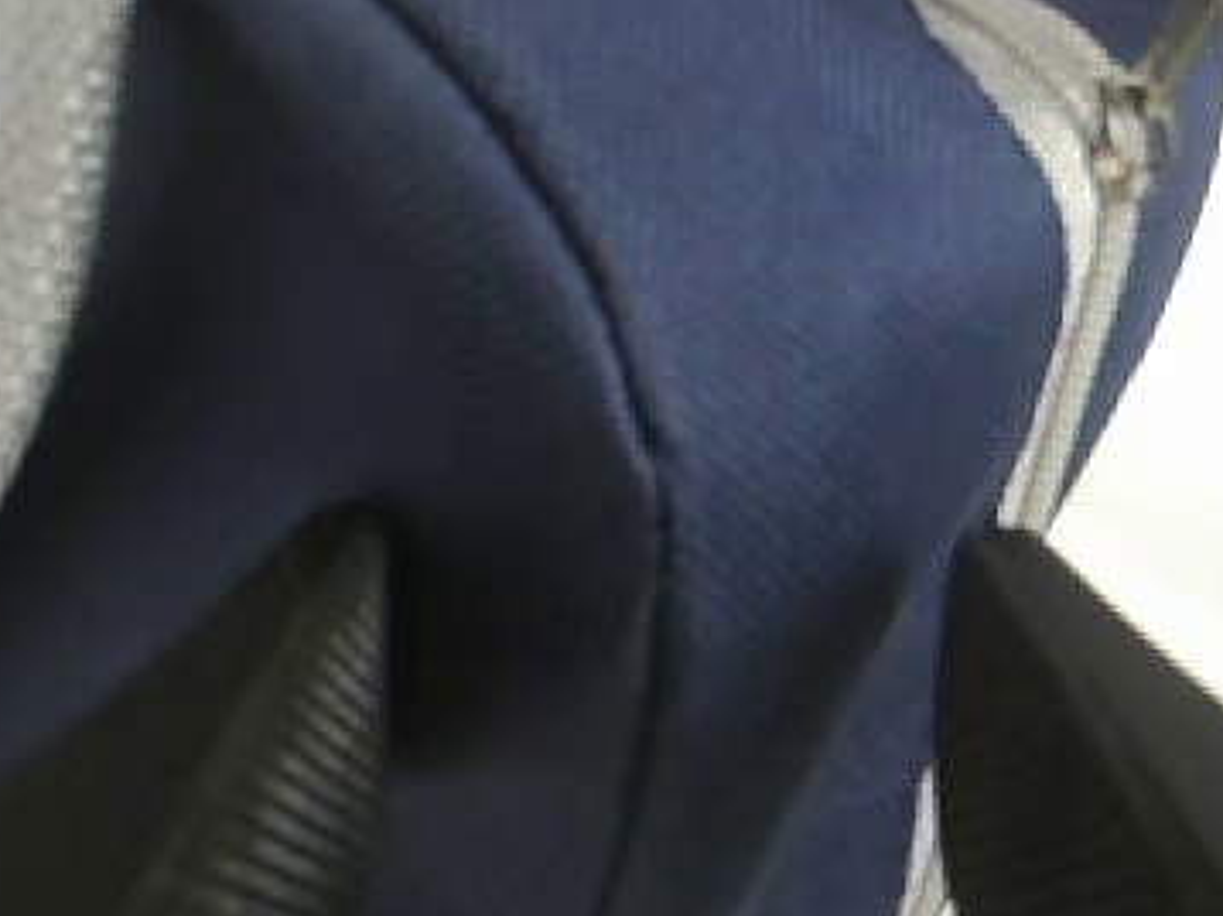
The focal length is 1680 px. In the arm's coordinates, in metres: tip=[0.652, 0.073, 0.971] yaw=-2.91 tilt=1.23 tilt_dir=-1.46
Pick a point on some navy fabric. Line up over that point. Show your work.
Navy fabric: pixel (568, 220)
Where the gripper would land: (687, 708)
Gap right in the picture: about -0.019 m
Gap up in the picture: about 0.010 m
Picture right, in the arm's axes = (cos(yaw), sin(yaw)) = (cos(-2.91), sin(-2.91)) = (-0.973, -0.230)
Picture up, in the arm's axes = (-sin(yaw), cos(yaw)) = (0.230, -0.973)
Move = gap right * picture right + gap up * picture up = -0.019 * (-0.973, -0.230) + 0.010 * (0.230, -0.973) = (0.021, -0.005) m
Goal = tip + move = (0.652, 0.073) + (0.021, -0.005) = (0.673, 0.068) m
Distance to move = sqrt(0.021^2 + (-0.005)^2) = 0.022 m
Lined up to begin with (within 0.02 m)? 0.022 >= 0.02, so no
